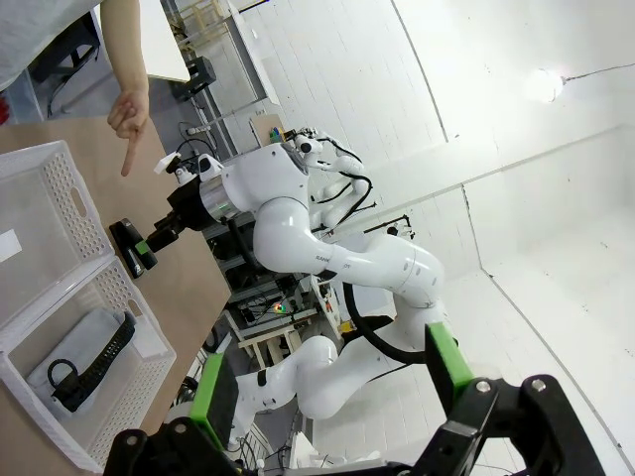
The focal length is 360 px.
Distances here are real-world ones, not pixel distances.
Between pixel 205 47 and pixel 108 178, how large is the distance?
3.67 meters

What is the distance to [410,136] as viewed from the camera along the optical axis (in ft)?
12.80

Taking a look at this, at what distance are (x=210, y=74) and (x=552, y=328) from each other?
418.3cm

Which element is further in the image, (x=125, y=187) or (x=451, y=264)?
(x=451, y=264)

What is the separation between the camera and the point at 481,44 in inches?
132.00

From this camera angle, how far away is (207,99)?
3.79m

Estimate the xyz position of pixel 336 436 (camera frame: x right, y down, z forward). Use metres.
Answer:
(0.167, 1.820, 3.065)

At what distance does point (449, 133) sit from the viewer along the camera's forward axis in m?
3.84

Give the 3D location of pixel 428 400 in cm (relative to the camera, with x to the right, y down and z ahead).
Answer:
(100.5, 144.4, 301.4)

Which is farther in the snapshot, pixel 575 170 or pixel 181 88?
pixel 575 170

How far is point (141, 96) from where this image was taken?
0.54 metres

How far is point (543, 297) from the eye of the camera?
347.4 cm

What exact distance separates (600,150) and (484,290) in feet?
8.47

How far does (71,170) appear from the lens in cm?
47.4

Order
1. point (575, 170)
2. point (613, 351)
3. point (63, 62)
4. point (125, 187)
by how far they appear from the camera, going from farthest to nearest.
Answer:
point (575, 170) → point (613, 351) → point (63, 62) → point (125, 187)

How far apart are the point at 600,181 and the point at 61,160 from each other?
5560mm

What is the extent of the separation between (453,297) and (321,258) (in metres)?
4.12

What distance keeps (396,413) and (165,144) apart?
3.12 meters

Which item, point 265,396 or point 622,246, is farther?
point 622,246

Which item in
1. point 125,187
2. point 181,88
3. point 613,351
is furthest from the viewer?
point 181,88

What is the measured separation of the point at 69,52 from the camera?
1.30 meters

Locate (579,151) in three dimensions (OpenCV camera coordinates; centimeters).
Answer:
(341.7, -121.2, 374.2)

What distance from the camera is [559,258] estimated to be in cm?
388.0
